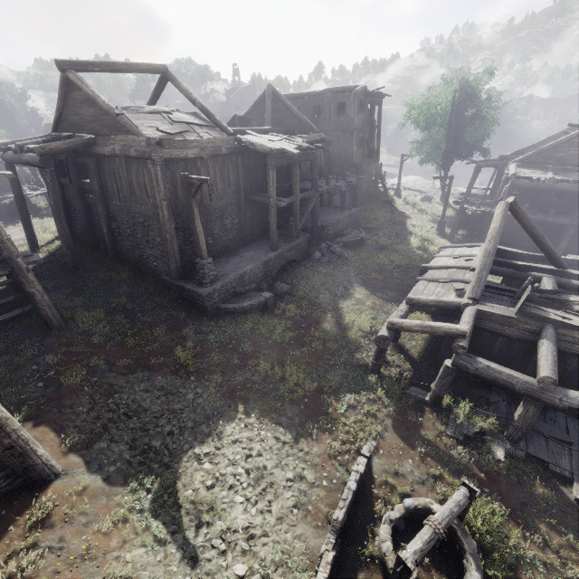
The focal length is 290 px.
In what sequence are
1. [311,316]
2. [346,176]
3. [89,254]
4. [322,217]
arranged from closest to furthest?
[311,316], [89,254], [322,217], [346,176]

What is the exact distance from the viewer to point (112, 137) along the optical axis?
12.8m

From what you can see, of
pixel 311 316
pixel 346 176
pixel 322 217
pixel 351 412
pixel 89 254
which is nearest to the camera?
pixel 351 412

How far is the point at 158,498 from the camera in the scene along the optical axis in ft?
23.3

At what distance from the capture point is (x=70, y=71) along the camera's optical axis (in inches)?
483

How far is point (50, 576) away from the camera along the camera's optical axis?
192 inches

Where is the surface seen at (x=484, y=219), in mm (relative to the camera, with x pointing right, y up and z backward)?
(18362, 6603, -27266)

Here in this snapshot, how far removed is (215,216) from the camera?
49.9 ft

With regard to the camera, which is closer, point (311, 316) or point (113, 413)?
point (113, 413)

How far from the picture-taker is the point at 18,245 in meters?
18.1

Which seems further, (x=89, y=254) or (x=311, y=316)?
(x=89, y=254)

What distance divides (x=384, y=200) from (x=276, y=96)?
15.3m

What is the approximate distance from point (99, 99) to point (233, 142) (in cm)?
582

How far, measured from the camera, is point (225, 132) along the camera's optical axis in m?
14.9

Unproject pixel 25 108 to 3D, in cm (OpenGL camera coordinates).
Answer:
(-4398, 3025, -4828)

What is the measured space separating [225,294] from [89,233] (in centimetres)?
956

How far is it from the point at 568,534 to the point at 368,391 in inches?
224

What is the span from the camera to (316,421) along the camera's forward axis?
31.1 feet

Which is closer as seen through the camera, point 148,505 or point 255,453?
point 148,505

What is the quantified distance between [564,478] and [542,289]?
660 centimetres

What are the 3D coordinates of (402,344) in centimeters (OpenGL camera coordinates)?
(510, -248, -1311)

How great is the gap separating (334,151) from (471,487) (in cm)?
2623

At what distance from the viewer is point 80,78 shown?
484 inches
